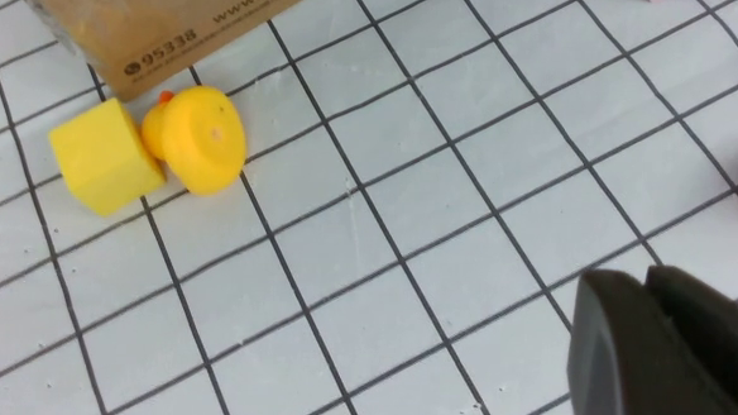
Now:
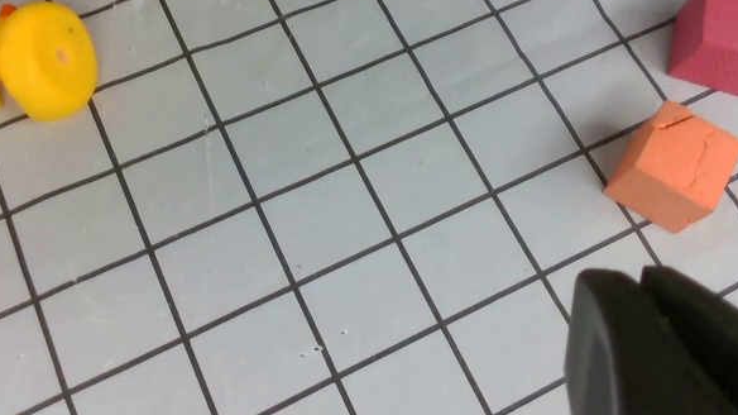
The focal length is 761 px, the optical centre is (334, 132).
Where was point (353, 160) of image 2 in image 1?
[493, 213]
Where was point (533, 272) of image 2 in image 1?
hidden
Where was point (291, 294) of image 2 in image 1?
[444, 350]
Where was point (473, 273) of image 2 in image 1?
hidden
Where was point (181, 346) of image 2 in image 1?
[343, 405]
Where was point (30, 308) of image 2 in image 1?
[203, 371]
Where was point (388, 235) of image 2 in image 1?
[537, 288]
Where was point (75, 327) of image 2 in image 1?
[244, 388]
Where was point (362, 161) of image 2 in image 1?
[502, 214]
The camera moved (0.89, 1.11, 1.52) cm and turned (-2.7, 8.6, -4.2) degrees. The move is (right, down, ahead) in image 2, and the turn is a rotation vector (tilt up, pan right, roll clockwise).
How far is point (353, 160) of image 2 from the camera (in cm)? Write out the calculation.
Match in image 1: (493, 213)
Lens distortion: small
Without the rotation = (493, 213) rotated by (2.7, -8.6, 4.2) degrees = (371, 183)
Disparity in y = 183 - 160 = 23 px
Pixels from centre = 183 - 132 = 51 px
Depth = (focal length × move down - pixels from centre × move ahead) / disparity = (761 × 1.11 - 51 × 1.52) / 23 = (844.71 - 77.52) / 23 = 767.19 / 23 = 33.4 cm
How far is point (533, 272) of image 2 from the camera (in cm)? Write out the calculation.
Match in image 1: hidden, so can't triangulate
Depth ≈ 32.3 cm
